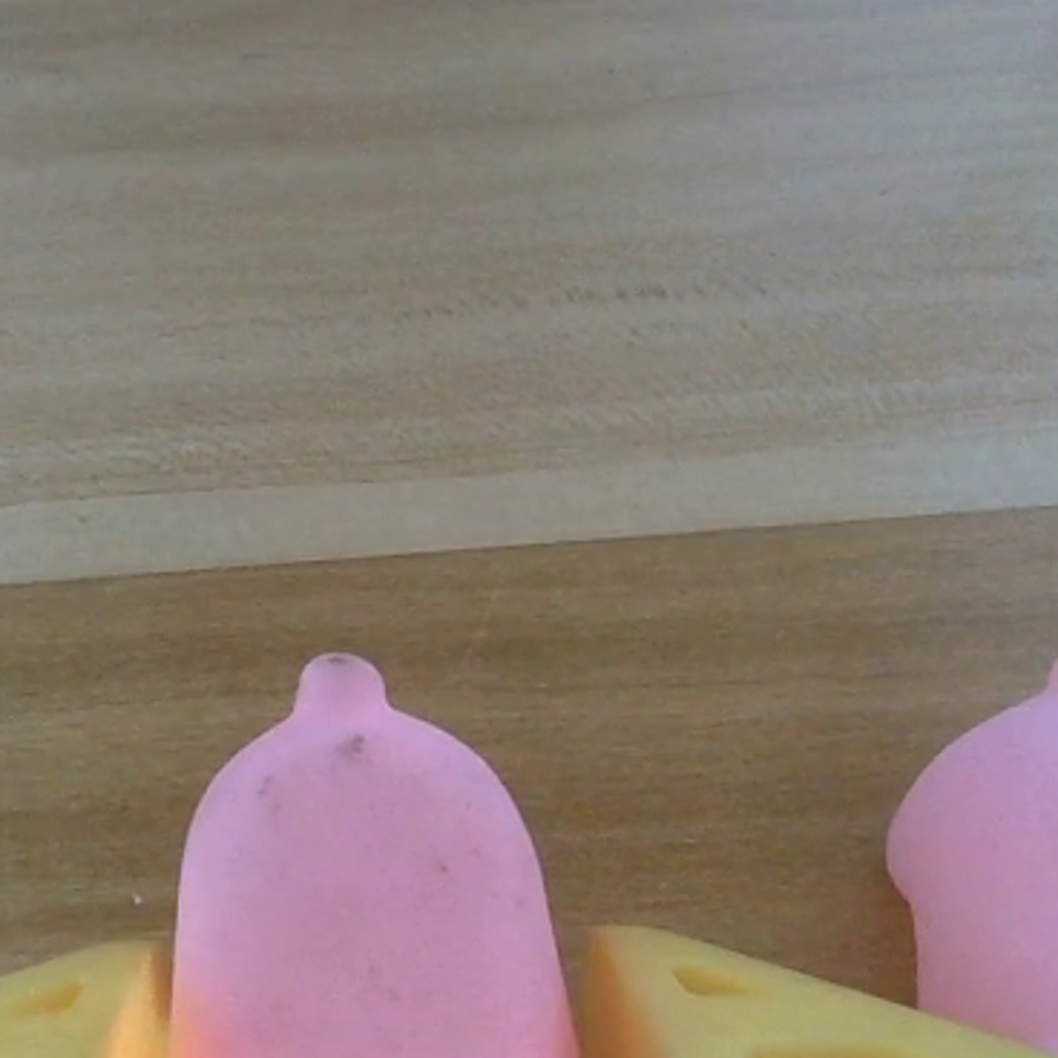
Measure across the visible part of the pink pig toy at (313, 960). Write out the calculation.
Real size ≈ 2.9 cm
Endpoints: (175, 927), (570, 1021)
Apparent size = √((570 − 175)² + (1021 − 927)²) = 406 px
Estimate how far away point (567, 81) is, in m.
0.157
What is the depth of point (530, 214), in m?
0.145
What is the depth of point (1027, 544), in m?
0.120
